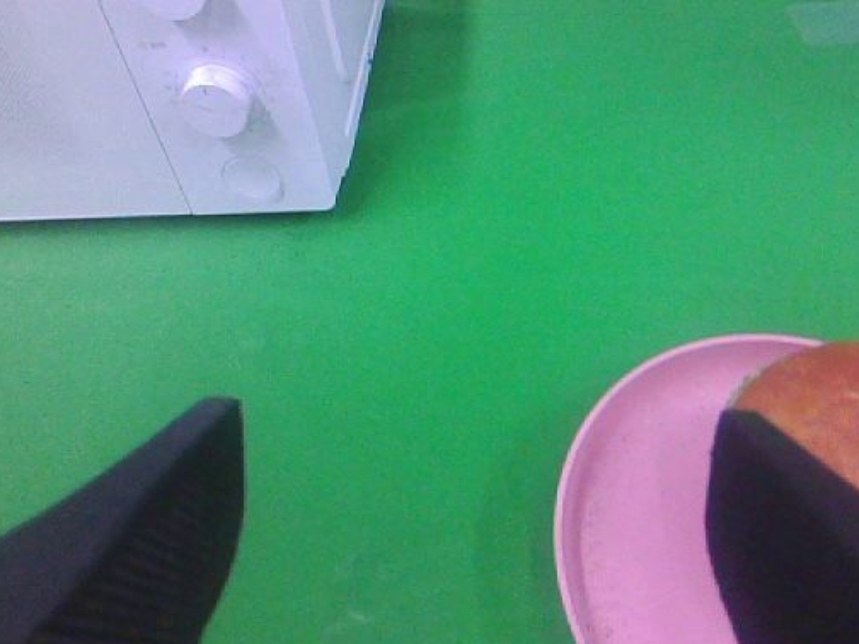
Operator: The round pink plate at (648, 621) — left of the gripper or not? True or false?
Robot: false
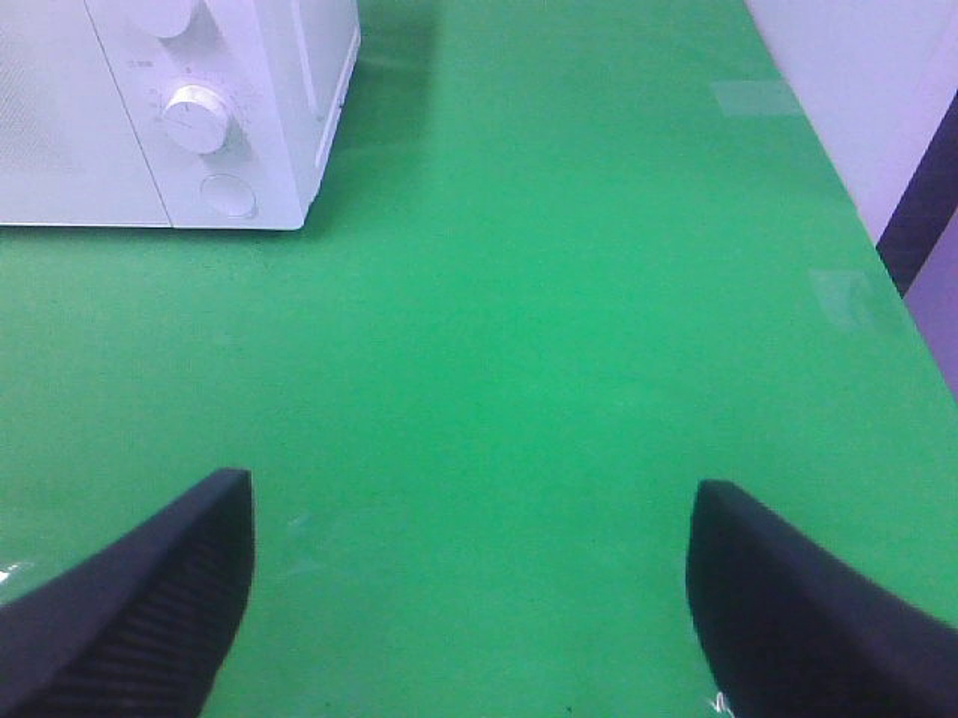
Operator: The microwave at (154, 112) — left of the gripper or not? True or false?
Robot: true
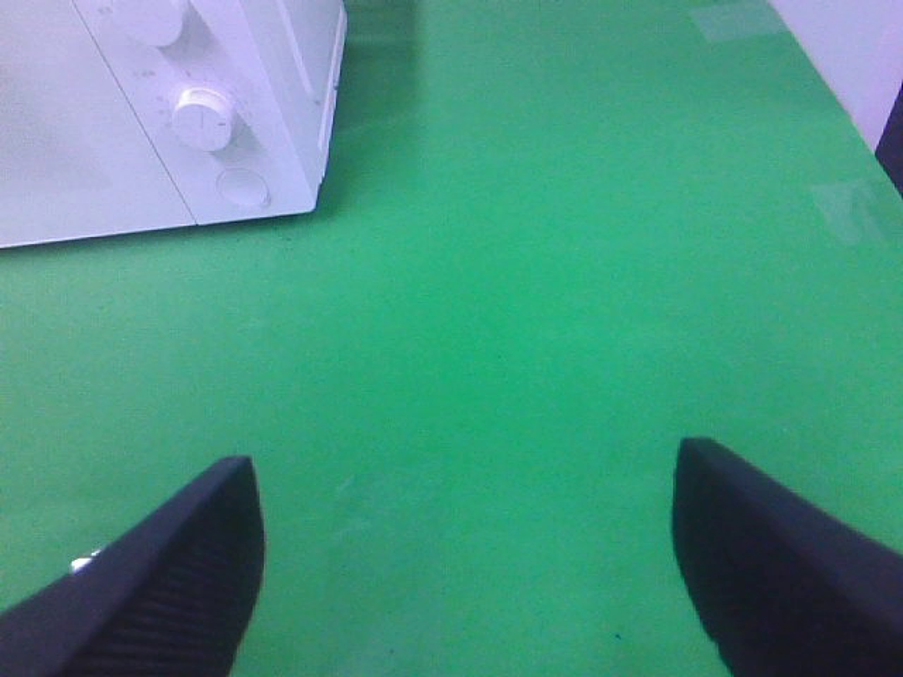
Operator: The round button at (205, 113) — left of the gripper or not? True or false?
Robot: true
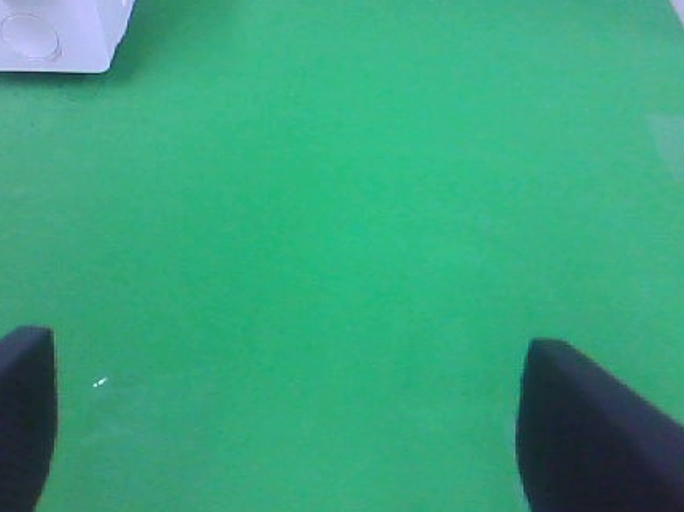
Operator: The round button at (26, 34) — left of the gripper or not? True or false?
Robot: true
